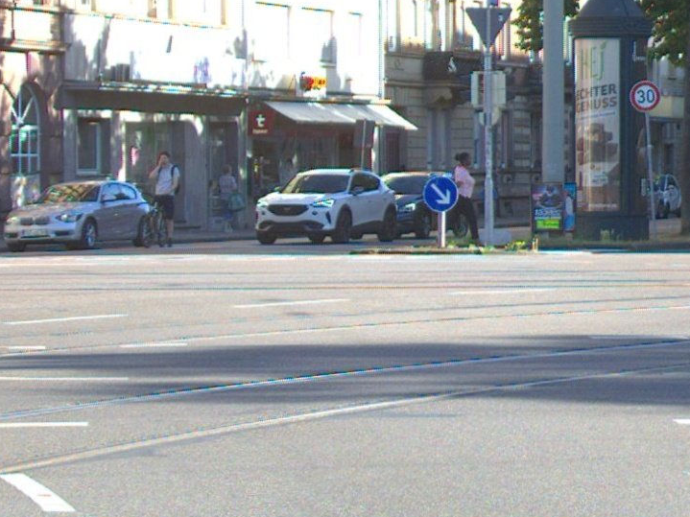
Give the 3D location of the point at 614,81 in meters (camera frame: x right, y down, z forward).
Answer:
(5.35, -3.50, 64.99)

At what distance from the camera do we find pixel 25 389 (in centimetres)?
1881

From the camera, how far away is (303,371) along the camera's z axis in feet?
66.9

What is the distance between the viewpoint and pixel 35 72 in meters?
74.2

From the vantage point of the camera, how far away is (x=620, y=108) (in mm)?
64962

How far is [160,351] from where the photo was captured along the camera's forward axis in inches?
880

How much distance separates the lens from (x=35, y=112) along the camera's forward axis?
7427 cm

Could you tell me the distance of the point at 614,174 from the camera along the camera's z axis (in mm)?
65030

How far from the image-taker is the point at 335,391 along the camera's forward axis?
18871 mm

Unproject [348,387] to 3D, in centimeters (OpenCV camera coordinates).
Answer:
(2, 74, 1901)

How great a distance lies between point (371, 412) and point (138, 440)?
2085 mm

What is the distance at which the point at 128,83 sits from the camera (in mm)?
76781

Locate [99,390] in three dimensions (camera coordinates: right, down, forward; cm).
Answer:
(-140, 75, 1892)
